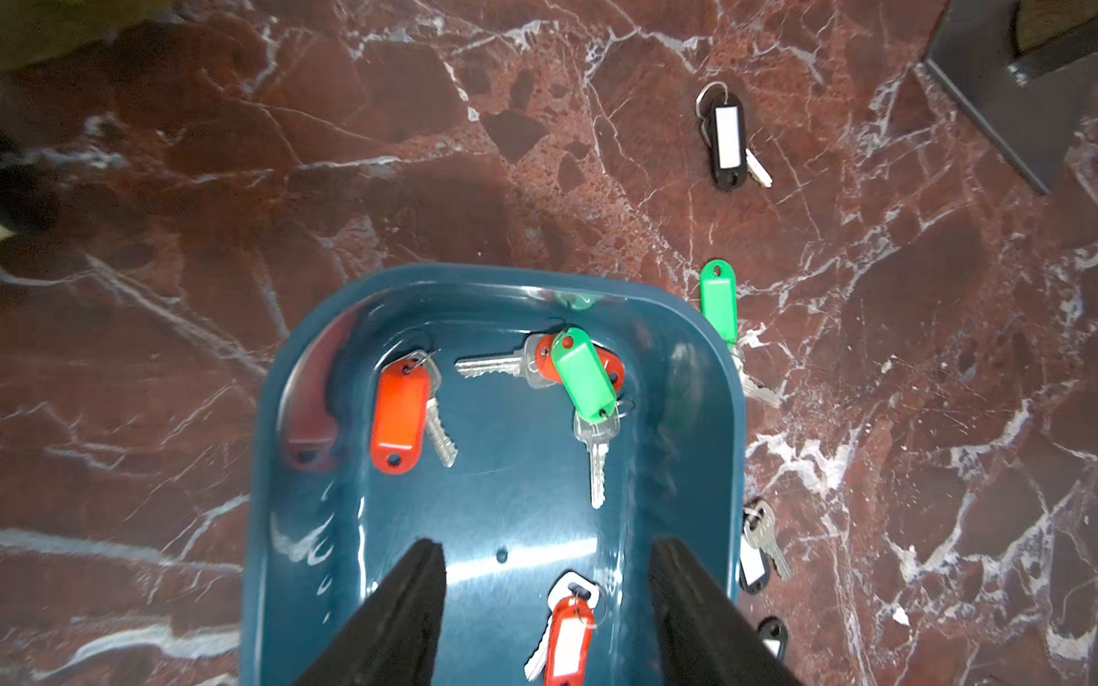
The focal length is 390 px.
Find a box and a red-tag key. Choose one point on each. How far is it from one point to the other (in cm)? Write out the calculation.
Box: pixel (504, 486), depth ≈ 18.9 cm
Red-tag key: pixel (568, 639), depth ≈ 19.4 cm
Offset in the image plane ≈ 8.1 cm
Depth offset = 19.4 - 18.9 = 0.5 cm
Total distance = sqrt(offset in the image plane^2 + depth offset^2) = sqrt(8.1^2 + 0.5^2) = 8.1 cm
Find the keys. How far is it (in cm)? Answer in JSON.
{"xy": [401, 416], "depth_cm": 17.4}
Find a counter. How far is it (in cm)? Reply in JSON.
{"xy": [534, 179], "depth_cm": 19.3}
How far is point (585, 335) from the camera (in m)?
0.19
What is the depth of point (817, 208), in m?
0.23
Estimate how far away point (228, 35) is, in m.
0.16
